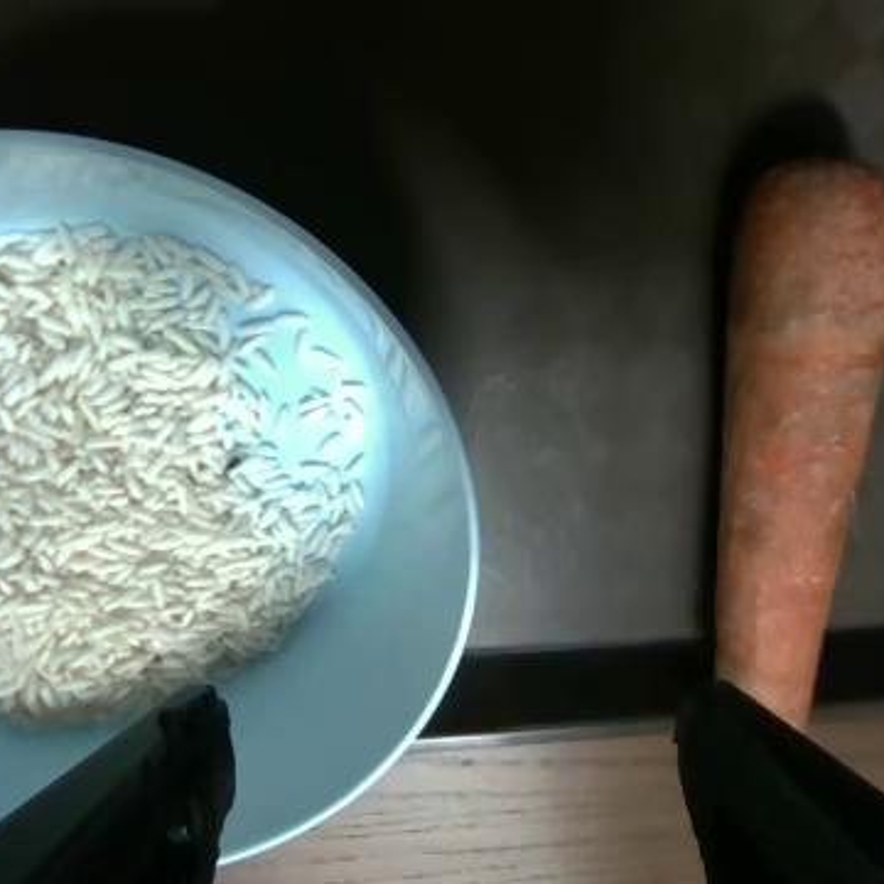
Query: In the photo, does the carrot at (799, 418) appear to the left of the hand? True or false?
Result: false
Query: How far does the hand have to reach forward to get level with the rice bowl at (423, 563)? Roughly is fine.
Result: 0.04 m
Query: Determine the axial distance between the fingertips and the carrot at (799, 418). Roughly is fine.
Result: 0.06 m
